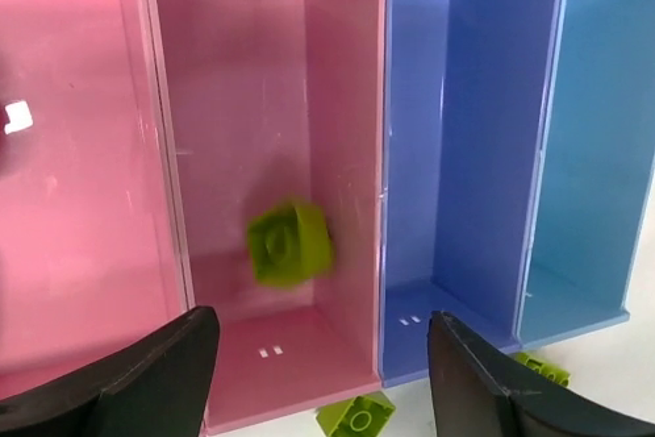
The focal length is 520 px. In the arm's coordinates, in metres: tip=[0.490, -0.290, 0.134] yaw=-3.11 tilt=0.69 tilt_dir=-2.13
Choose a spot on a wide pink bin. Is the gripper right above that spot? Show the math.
Wide pink bin: pixel (61, 179)
Going straight down, the gripper lands at: (228, 230)
Error right in the picture ≈ -0.067 m
Error up in the picture ≈ 0.029 m
Picture right, in the arm's axes = (cos(yaw), sin(yaw)) = (cos(-3.11), sin(-3.11)) = (-1.000, -0.032)
Picture up, in the arm's axes = (-sin(yaw), cos(yaw)) = (0.032, -1.000)
Move = error right × picture right + error up × picture up = -0.067 × (-1.000, -0.032) + 0.029 × (0.032, -1.000) = (0.068, -0.027) m
New position = tip + move = (0.490, -0.290) + (0.068, -0.027) = (0.558, -0.317) m
Distance to move = √(0.068² + (-0.027)²) = 0.073 m
Lined up (within 0.02 m)? 0.073 ≥ 0.02, so no
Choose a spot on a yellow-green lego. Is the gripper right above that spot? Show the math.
Yellow-green lego: pixel (290, 242)
Going straight down, the gripper lands at: (228, 230)
Error right in the picture ≈ 0.025 m
Error up in the picture ≈ -0.004 m
Picture right, in the arm's axes = (cos(yaw), sin(yaw)) = (cos(-3.11), sin(-3.11)) = (-1.000, -0.032)
Picture up, in the arm's axes = (-sin(yaw), cos(yaw)) = (0.032, -1.000)
Move = error right × picture right + error up × picture up = 0.025 × (-1.000, -0.032) + (-0.004) × (0.032, -1.000) = (-0.025, 0.003) m
New position = tip + move = (0.490, -0.290) + (-0.025, 0.003) = (0.465, -0.287) m
Distance to move = √((-0.025)² + 0.003²) = 0.025 m
Lined up (within 0.02 m)? 0.025 ≥ 0.02, so no
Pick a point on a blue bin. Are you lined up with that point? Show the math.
Blue bin: pixel (468, 140)
Going straight down, the gripper lands at: (228, 230)
Error right in the picture ≈ 0.115 m
Error up in the picture ≈ 0.040 m
Picture right, in the arm's axes = (cos(yaw), sin(yaw)) = (cos(-3.11), sin(-3.11)) = (-1.000, -0.032)
Picture up, in the arm's axes = (-sin(yaw), cos(yaw)) = (0.032, -1.000)
Move = error right × picture right + error up × picture up = 0.115 × (-1.000, -0.032) + 0.040 × (0.032, -1.000) = (-0.114, -0.044) m
New position = tip + move = (0.490, -0.290) + (-0.114, -0.044) = (0.376, -0.334) m
Distance to move = √((-0.114)² + (-0.044)²) = 0.122 m
Lined up (within 0.02 m)? 0.122 ≥ 0.02, so no
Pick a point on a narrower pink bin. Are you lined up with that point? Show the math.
Narrower pink bin: pixel (271, 73)
Going straight down, the gripper lands at: (228, 230)
Error right in the picture ≈ 0.022 m
Error up in the picture ≈ 0.070 m
Picture right, in the arm's axes = (cos(yaw), sin(yaw)) = (cos(-3.11), sin(-3.11)) = (-1.000, -0.032)
Picture up, in the arm's axes = (-sin(yaw), cos(yaw)) = (0.032, -1.000)
Move = error right × picture right + error up × picture up = 0.022 × (-1.000, -0.032) + 0.070 × (0.032, -1.000) = (-0.020, -0.071) m
New position = tip + move = (0.490, -0.290) + (-0.020, -0.071) = (0.470, -0.361) m
Distance to move = √((-0.020)² + (-0.071)²) = 0.074 m
Lined up (within 0.02 m)? 0.074 ≥ 0.02, so no
